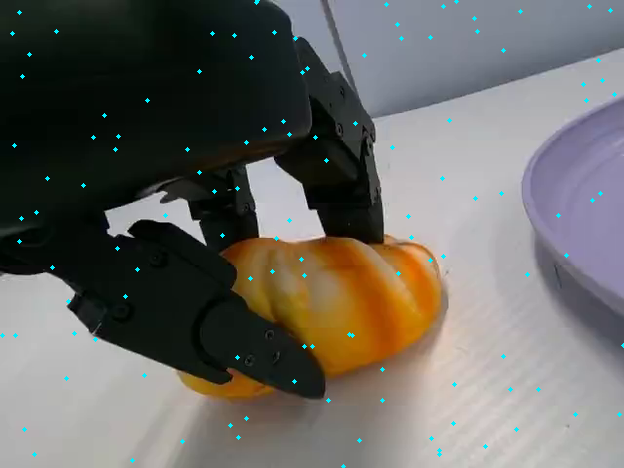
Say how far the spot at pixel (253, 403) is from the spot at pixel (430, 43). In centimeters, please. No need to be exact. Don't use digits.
Thirty-seven centimetres
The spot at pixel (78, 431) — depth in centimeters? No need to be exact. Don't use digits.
Eighteen centimetres
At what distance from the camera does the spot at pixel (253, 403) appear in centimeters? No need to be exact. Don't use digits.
Sixteen centimetres
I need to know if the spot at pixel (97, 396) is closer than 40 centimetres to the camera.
Yes
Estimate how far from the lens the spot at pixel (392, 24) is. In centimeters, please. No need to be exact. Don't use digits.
Thirty-nine centimetres
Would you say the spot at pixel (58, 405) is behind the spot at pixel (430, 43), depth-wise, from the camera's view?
No
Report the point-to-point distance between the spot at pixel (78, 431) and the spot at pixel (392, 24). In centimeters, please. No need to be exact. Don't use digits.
Forty-two centimetres
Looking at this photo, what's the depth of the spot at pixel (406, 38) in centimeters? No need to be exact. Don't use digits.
Thirty-nine centimetres
